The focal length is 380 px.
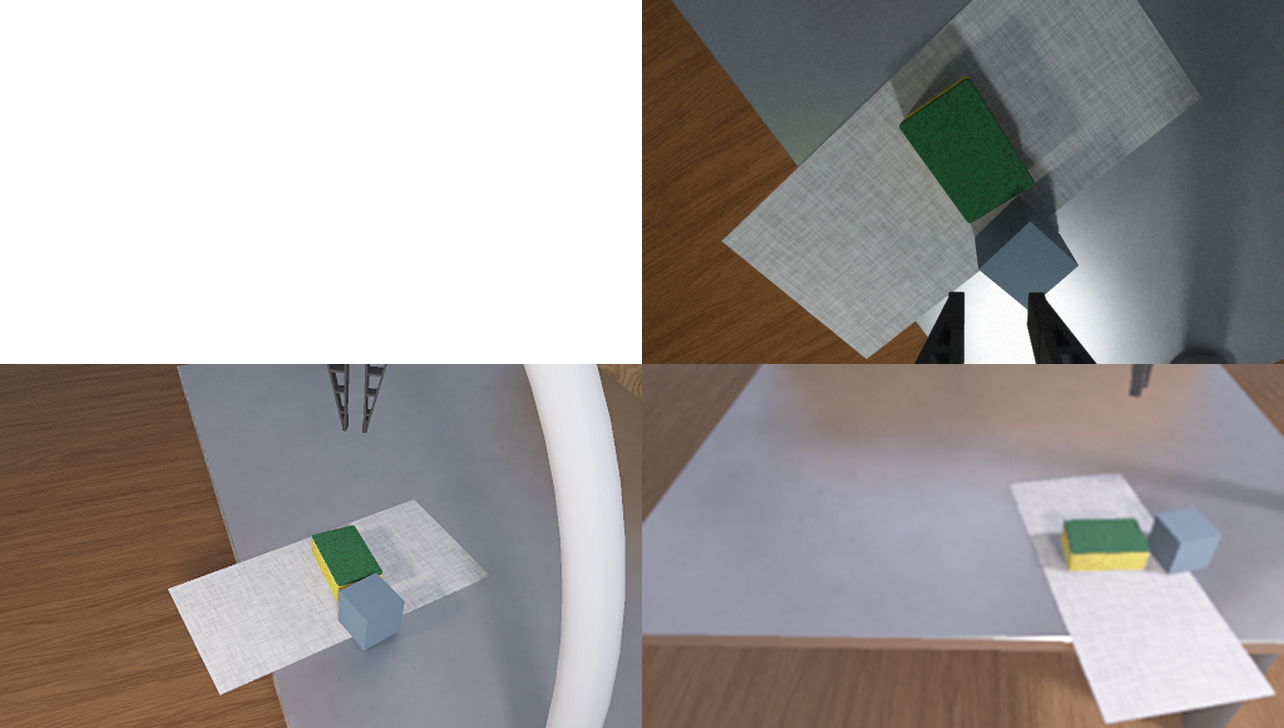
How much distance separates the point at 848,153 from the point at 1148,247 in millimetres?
332

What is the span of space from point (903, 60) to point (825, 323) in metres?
0.301

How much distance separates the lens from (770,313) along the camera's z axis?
49.84 inches

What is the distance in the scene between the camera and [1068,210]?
1.314ft

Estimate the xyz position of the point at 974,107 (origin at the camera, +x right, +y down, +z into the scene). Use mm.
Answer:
(9, -63, 322)

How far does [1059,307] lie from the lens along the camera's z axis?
0.438 m

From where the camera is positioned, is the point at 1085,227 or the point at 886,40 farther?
the point at 1085,227

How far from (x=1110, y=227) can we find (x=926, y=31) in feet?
0.887

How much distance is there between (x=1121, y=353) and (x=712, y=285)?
1.259 m

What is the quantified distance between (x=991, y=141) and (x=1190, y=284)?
295 millimetres

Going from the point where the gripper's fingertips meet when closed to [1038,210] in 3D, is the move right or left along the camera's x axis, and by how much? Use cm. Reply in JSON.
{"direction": "right", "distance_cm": 6.7}

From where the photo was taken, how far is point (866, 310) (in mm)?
430

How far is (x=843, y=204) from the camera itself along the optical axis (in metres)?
0.389

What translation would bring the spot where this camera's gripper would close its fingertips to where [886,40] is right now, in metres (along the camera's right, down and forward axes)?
(-0.079, -0.168, 0.218)

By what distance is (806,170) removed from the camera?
0.377 meters

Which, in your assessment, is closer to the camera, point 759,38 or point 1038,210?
point 759,38

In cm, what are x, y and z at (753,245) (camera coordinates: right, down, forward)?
(-21.9, 6.7, 40.1)

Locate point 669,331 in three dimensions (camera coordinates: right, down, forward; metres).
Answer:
(-0.980, 0.498, 1.277)

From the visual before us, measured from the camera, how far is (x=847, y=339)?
44.2 cm

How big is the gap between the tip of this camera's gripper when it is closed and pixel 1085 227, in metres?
0.306

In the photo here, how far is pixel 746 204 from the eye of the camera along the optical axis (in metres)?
1.144

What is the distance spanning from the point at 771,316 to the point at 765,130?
621 millimetres

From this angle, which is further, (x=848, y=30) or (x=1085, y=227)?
(x=1085, y=227)

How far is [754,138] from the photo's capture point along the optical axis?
1082 millimetres
